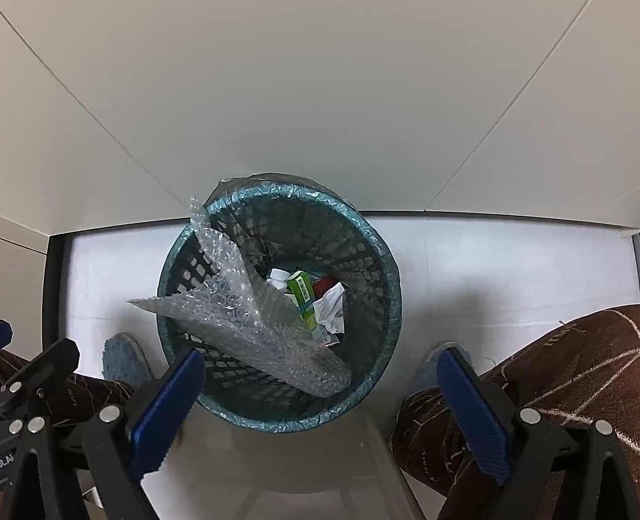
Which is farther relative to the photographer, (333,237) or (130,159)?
(333,237)

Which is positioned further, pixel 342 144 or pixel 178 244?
pixel 178 244

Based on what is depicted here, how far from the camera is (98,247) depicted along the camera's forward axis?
601mm

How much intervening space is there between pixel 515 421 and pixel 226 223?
361 millimetres

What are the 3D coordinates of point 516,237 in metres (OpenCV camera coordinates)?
(0.450, -0.054, 0.583)

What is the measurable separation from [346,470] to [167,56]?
0.696 metres

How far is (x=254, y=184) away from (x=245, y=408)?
262 mm

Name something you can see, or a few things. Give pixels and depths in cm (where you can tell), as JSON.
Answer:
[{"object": "teal bin", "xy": [379, 313], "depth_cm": 33.9}, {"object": "overhanging bubble wrap", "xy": [238, 318]}, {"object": "white floor", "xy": [487, 264], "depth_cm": 57.4}]

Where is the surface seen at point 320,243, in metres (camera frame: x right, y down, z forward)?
(0.000, -0.024, 0.446)

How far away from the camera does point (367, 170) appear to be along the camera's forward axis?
349 millimetres

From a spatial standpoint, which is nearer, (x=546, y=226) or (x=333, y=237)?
(x=333, y=237)

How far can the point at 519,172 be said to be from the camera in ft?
1.061

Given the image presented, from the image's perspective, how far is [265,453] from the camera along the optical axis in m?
0.517

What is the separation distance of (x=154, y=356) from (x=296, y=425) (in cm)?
42.5

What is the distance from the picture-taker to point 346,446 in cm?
51.9

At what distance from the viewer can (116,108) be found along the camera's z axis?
199 millimetres

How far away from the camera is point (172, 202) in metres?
0.419

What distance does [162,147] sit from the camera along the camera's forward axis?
0.275 metres
